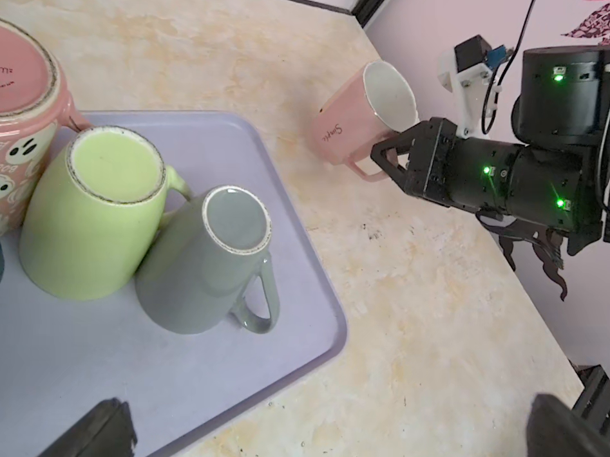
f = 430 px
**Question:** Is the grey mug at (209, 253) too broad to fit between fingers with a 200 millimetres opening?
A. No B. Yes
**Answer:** A. No

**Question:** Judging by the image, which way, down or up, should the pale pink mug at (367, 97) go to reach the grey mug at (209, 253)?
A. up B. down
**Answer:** B. down

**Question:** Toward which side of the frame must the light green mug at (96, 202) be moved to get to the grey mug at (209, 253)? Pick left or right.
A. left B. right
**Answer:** B. right

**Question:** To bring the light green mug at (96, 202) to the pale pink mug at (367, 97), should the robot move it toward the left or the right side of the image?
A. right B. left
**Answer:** A. right

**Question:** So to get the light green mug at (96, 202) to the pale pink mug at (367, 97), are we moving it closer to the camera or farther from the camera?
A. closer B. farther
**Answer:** B. farther

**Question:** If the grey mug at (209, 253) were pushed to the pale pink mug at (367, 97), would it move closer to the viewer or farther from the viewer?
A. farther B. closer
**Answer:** A. farther

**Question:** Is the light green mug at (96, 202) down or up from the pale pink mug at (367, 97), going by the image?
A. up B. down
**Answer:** B. down

